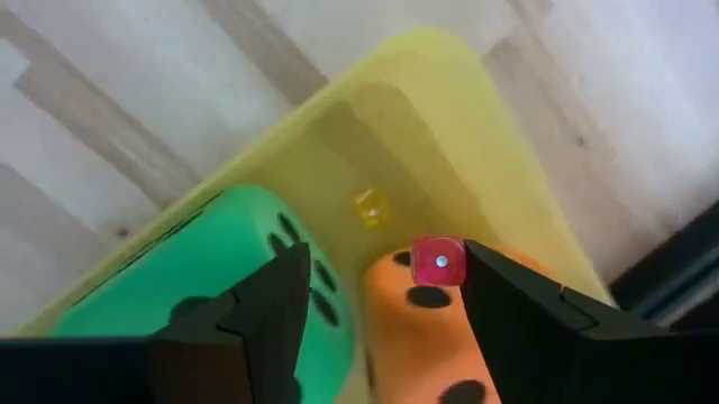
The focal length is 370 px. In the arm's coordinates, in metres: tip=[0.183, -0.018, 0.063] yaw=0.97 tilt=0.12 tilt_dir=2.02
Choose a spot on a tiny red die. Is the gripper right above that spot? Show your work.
Tiny red die: pixel (437, 260)
Where the gripper would land: (370, 197)
Gap right in the image ≈ 0.011 m
Gap up in the image ≈ 0.004 m
Image right, in the arm's axes = (cos(yaw), sin(yaw)) = (cos(0.97), sin(0.97)) = (0.565, 0.825)
Image up, in the arm's axes = (-sin(yaw), cos(yaw)) = (-0.825, 0.565)
Move = gap right × image right + gap up × image up = 0.011 × (0.565, 0.825) + 0.004 × (-0.825, 0.565) = (0.003, 0.011) m
New position = tip + move = (0.183, -0.018) + (0.003, 0.011) = (0.186, -0.007) m
Length of the move = √(0.003² + 0.011²) = 0.011 m
Lined up (within 0.02 m)? 0.011 < 0.02, so yes
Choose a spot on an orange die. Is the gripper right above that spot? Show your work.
Orange die: pixel (421, 336)
Where the gripper would land: (370, 197)
Gap right in the image ≈ 0.013 m
Gap up in the image ≈ -0.033 m
Image right, in the arm's axes = (cos(yaw), sin(yaw)) = (cos(0.97), sin(0.97)) = (0.565, 0.825)
Image up, in the arm's axes = (-sin(yaw), cos(yaw)) = (-0.825, 0.565)
Move = gap right × image right + gap up × image up = 0.013 × (0.565, 0.825) + (-0.033) × (-0.825, 0.565) = (0.035, -0.008) m
New position = tip + move = (0.183, -0.018) + (0.035, -0.008) = (0.218, -0.026) m
Length of the move = √(0.035² + (-0.008)²) = 0.036 m
Lined up (within 0.02 m)? 0.036 ≥ 0.02, so no
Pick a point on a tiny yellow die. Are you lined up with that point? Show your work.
Tiny yellow die: pixel (369, 208)
Where the gripper would land: (370, 197)
Gap right in the image ≈ -0.001 m
Gap up in the image ≈ -0.006 m
Image right, in the arm's axes = (cos(yaw), sin(yaw)) = (cos(0.97), sin(0.97)) = (0.565, 0.825)
Image up, in the arm's axes = (-sin(yaw), cos(yaw)) = (-0.825, 0.565)
Move = gap right × image right + gap up × image up = -0.001 × (0.565, 0.825) + (-0.006) × (-0.825, 0.565) = (0.004, -0.004) m
New position = tip + move = (0.183, -0.018) + (0.004, -0.004) = (0.187, -0.022) m
Length of the move = √(0.004² + (-0.004)²) = 0.006 m
Lined up (within 0.02 m)? 0.006 < 0.02, so yes
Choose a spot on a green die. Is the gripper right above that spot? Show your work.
Green die: pixel (192, 269)
Where the gripper would land: (370, 197)
Gap right in the image ≈ -0.060 m
Gap up in the image ≈ -0.002 m
Image right, in the arm's axes = (cos(yaw), sin(yaw)) = (cos(0.97), sin(0.97)) = (0.565, 0.825)
Image up, in the arm's axes = (-sin(yaw), cos(yaw)) = (-0.825, 0.565)
Move = gap right × image right + gap up × image up = -0.060 × (0.565, 0.825) + (-0.002) × (-0.825, 0.565) = (-0.032, -0.051) m
New position = tip + move = (0.183, -0.018) + (-0.032, -0.051) = (0.151, -0.069) m
Length of the move = √((-0.032)² + (-0.051)²) = 0.060 m
Lined up (within 0.02 m)? 0.060 ≥ 0.02, so no
